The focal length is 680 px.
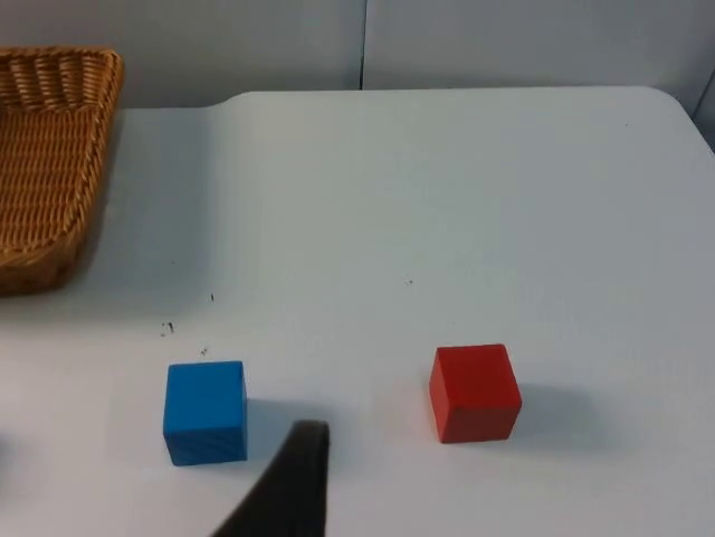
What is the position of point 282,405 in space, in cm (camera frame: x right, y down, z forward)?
(-5.3, 8.5, 49.1)

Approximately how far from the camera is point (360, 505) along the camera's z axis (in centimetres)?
44.4

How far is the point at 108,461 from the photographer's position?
1.503 ft

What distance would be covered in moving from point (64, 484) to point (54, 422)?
0.163ft

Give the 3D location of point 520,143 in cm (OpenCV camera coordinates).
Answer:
(16.9, -14.9, 70.5)

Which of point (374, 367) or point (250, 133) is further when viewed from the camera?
point (250, 133)

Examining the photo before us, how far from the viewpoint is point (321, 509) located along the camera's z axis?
0.302 ft

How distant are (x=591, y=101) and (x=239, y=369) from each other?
1.727 feet

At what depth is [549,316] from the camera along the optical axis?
0.554m

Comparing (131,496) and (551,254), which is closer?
(131,496)

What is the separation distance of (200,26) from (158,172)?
185 mm

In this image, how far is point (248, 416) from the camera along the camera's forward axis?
19.04 inches

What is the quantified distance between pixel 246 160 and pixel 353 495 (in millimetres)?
361

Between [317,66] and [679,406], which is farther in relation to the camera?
[317,66]

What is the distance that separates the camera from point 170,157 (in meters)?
0.671

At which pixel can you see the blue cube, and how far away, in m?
(205, 410), 0.430 m

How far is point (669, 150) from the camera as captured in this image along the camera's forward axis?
70.5 cm

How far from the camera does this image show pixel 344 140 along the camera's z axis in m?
0.700
